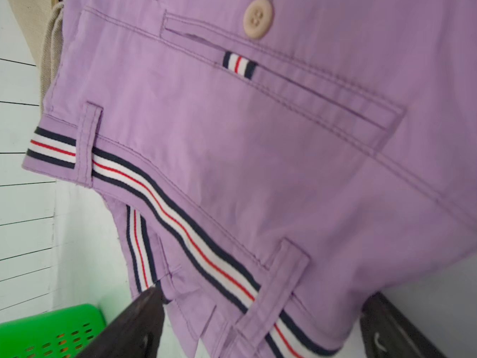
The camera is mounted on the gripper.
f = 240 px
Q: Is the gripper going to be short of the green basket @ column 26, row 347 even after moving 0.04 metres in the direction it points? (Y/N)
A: Y
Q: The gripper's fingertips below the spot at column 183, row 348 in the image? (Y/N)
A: N
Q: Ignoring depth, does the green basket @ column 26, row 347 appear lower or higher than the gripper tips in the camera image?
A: lower
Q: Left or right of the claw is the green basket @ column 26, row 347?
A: left
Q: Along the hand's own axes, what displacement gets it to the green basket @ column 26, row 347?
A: left 0.225 metres; down 0.155 metres; forward 0.064 metres
